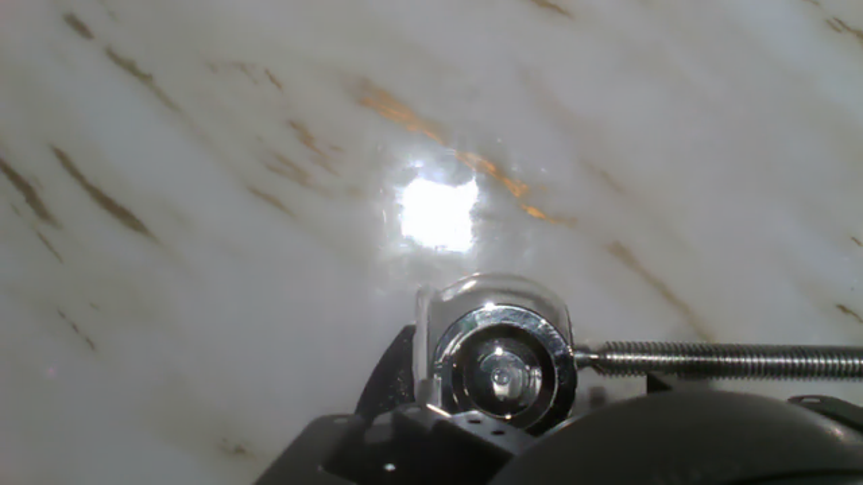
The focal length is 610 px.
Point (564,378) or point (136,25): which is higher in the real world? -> point (564,378)
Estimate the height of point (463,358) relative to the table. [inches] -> 3.1 inches
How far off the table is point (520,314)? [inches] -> 3.1 inches
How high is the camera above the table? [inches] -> 12.0 inches
